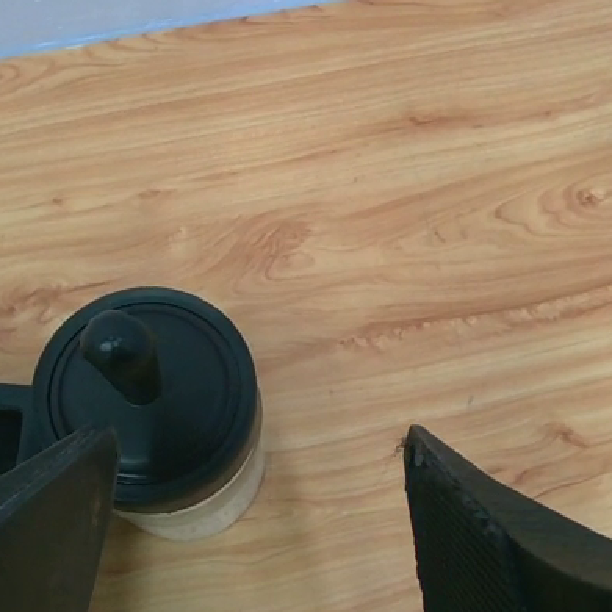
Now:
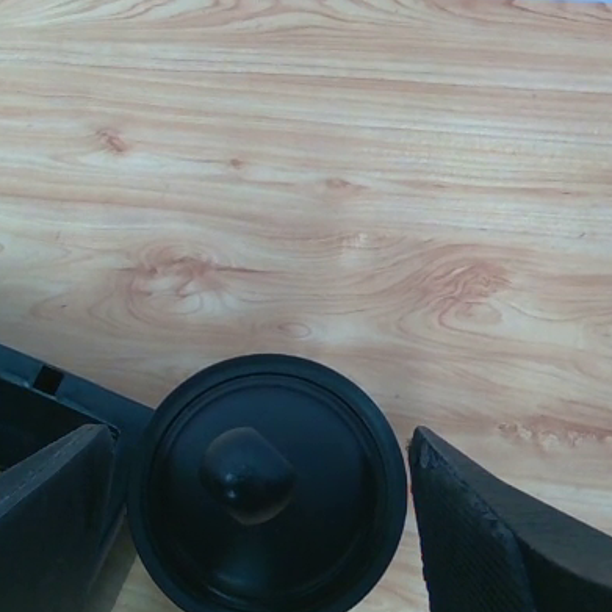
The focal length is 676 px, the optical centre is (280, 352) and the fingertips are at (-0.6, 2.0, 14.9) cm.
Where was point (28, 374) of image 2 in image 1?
out of view
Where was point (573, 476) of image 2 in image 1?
[408, 361]
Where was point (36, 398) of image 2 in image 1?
out of view
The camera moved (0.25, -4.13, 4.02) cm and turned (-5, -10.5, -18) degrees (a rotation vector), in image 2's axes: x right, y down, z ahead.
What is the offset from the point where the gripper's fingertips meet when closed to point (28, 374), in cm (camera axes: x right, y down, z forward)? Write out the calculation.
Same point in image 1: out of view, so can't triangulate
Estimated depth ≈ 18.8 cm
Right of the camera = (x - centre x) · depth / focal length = (28 - 280) · 18.8 / 676 = -7.0 cm
Down from the camera = (y - centre y) · depth / focal length = (374 - 352) · 18.8 / 676 = 0.6 cm
From the fingertips = (right, down, depth) - fingertips = (-7.0, 0.6, 18.8) - (-0.6, 2.0, 14.9) = (-6.4, -1.4, 3.9) cm
Between the fingers? no
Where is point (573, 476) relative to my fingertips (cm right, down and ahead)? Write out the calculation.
Same point in image 1: (408, 361)
Lens distortion: small
With the camera's turn undone = (408, 361) rotated by (5, 10.5, 18) degrees = (540, 363)
Parallax in y = 363 - 476 = -113 px
Pixels from centre = 363 - 352 = 11 px
Depth = (focal length · move down - pixels from centre · move ahead) / parallax = (676 · (-4.13) - 11 · 4.02) / (-113) = (-2791.88 - 44.22) / (-113) = -2836.1 / (-113) = 25.1 cm
Right of the camera = (x - centre x) · depth / focal length = (573 - 280) · 25.1 / 676 = 10.9 cm
Down from the camera = (y - centre y) · depth / focal length = (476 - 352) · 25.1 / 676 = 4.6 cm
From the fingertips = (right, down, depth) - fingertips = (10.9, 4.6, 25.1) - (-0.6, 2.0, 14.9) = (11.5, 2.6, 10.2) cm
Between the fingers? no
